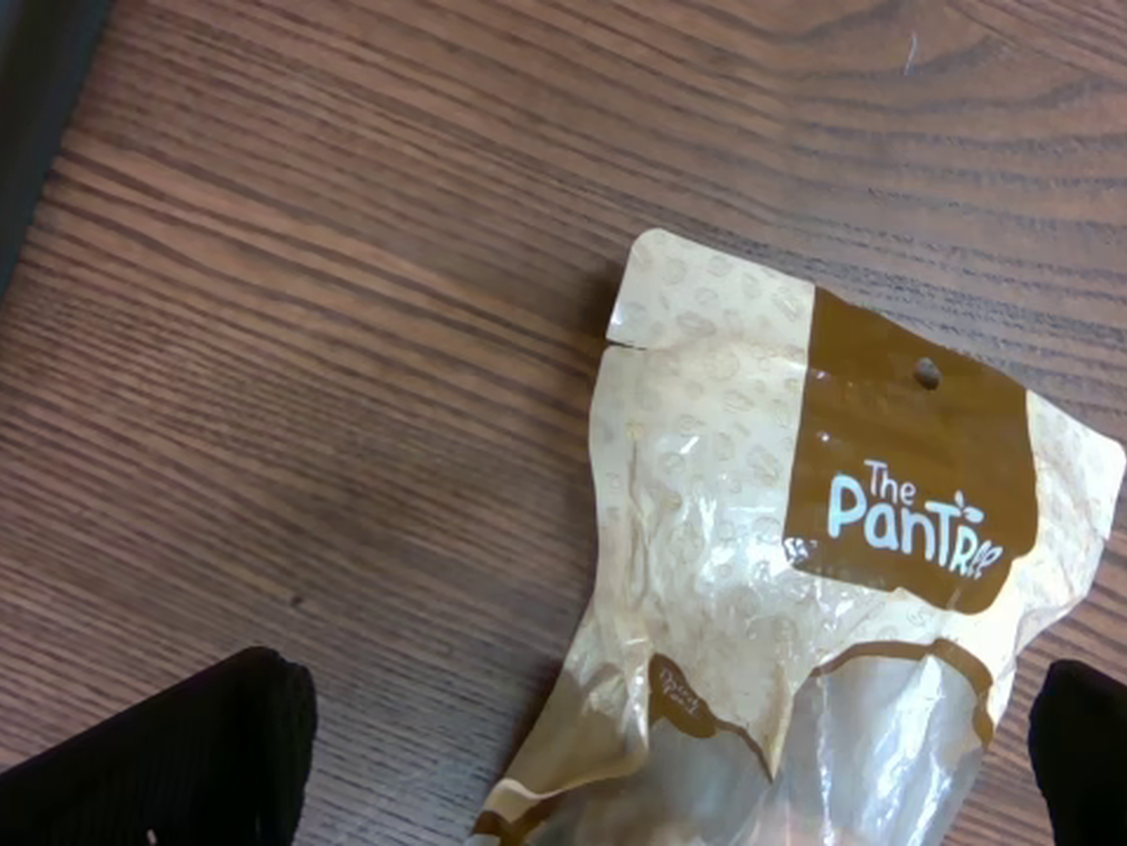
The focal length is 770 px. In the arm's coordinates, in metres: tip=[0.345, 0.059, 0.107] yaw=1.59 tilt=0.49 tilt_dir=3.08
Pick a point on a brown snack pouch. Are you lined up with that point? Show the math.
Brown snack pouch: pixel (858, 497)
Going straight down, the gripper lands at: (645, 595)
Offset right in the image ~ 0.043 m
Offset up in the image ~ 0.021 m
Image right, in the arm's axes = (cos(yaw), sin(yaw)) = (cos(1.59), sin(1.59)) = (-0.019, 1.000)
Image up, in the arm's axes = (-sin(yaw), cos(yaw)) = (-1.000, -0.019)
Move = offset right * image right + offset up * image up = 0.043 * (-0.019, 1.000) + 0.021 * (-1.000, -0.019) = (-0.022, 0.043) m
New position = tip + move = (0.345, 0.059) + (-0.022, 0.043) = (0.323, 0.102) m
Length of the move = sqrt((-0.022)**2 + 0.043**2) = 0.048 m
Lined up (within 0.02 m)? 0.048 >= 0.02, so no
